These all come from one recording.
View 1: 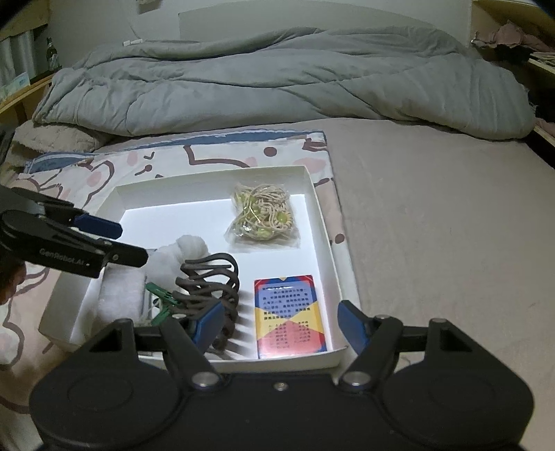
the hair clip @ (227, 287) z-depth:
22 centimetres
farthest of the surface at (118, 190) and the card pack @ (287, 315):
The surface at (118, 190)
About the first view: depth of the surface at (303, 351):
20 centimetres
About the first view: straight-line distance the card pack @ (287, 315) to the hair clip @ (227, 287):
6 centimetres
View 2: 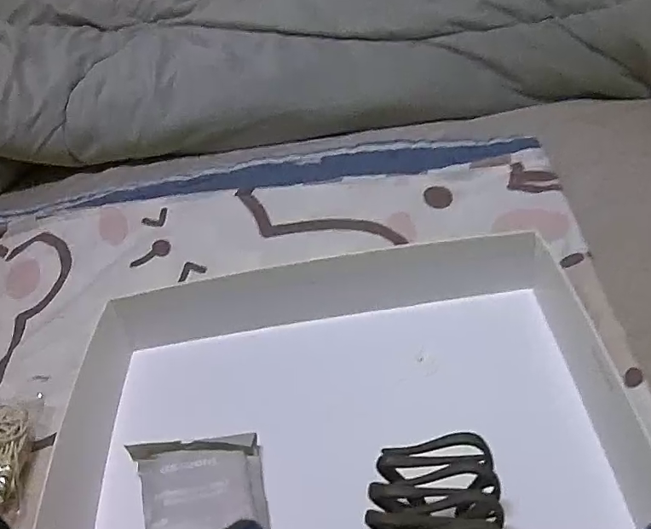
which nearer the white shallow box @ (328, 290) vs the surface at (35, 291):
The white shallow box @ (328, 290)
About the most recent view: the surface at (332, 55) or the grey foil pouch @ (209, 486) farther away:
The surface at (332, 55)
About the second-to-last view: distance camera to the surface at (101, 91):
57 centimetres
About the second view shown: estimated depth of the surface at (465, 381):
39 centimetres
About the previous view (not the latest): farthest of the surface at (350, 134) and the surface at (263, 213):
The surface at (350, 134)
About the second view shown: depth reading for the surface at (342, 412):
38 centimetres
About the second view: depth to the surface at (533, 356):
39 centimetres
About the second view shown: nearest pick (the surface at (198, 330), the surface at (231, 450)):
The surface at (231, 450)
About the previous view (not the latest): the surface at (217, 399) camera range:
5 centimetres
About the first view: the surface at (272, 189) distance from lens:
35 centimetres
